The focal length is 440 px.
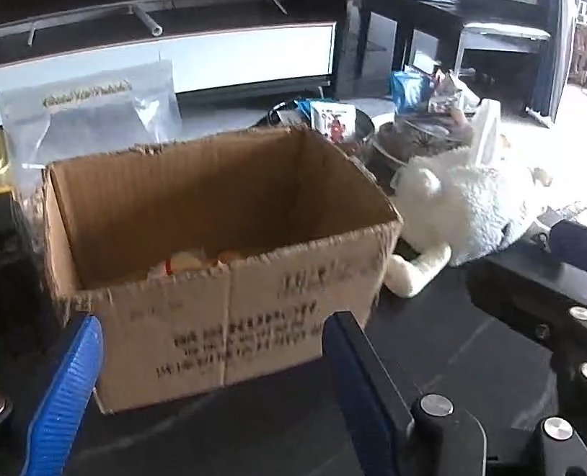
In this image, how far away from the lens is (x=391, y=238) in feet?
0.992

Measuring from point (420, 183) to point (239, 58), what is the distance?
113.7cm

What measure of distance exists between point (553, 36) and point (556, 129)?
0.492 meters

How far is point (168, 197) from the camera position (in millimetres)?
374

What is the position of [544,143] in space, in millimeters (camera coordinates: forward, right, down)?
(1848, 1220, -415)

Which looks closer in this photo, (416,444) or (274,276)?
(416,444)

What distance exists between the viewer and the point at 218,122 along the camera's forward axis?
158.9 cm

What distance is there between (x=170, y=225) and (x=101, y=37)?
3.678 feet

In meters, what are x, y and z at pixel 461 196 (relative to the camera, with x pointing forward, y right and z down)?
(0.451, 0.181, -0.041)

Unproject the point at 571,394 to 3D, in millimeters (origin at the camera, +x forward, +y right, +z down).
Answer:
(93, 73, 40)

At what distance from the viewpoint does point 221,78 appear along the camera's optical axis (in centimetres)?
142.1

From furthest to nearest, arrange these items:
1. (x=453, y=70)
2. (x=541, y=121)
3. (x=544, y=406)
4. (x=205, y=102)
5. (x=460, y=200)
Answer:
(x=541, y=121) > (x=453, y=70) > (x=205, y=102) > (x=460, y=200) > (x=544, y=406)

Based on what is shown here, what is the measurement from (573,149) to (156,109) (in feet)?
6.964

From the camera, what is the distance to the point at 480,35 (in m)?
1.575

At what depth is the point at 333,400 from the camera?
353 millimetres

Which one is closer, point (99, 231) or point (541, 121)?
point (99, 231)

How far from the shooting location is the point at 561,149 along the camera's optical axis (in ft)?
6.021

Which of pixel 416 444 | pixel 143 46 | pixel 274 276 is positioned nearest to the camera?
pixel 416 444

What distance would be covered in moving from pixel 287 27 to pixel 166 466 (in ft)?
4.723

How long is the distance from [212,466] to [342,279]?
0.168m

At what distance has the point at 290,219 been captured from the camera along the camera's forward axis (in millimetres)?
457

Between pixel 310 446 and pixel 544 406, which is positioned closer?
pixel 310 446

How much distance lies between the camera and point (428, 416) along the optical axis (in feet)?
0.261
